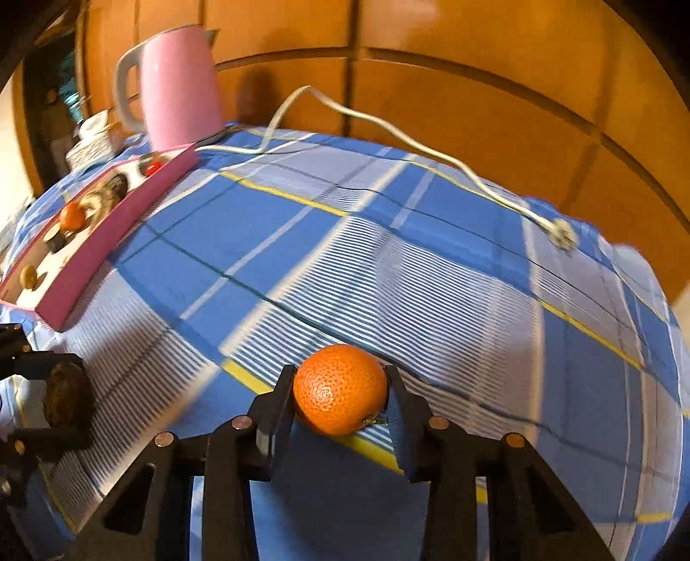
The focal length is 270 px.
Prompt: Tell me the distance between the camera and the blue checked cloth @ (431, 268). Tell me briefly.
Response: 7 inches, roughly.

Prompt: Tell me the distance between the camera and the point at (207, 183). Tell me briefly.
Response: 10 inches, roughly.

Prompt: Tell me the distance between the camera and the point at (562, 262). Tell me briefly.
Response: 8 inches, roughly.

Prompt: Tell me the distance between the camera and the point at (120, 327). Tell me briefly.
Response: 5 inches, roughly.

